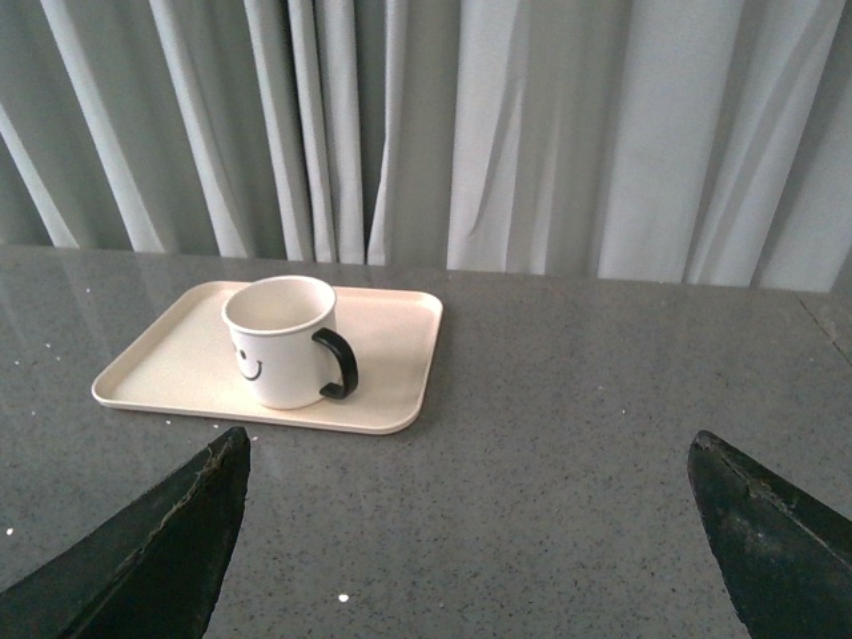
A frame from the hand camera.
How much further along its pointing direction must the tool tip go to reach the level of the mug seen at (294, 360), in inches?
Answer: 10.8 inches.
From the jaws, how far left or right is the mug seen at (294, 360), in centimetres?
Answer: Left by 11.3 centimetres.
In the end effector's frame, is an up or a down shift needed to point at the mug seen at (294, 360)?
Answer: Down.
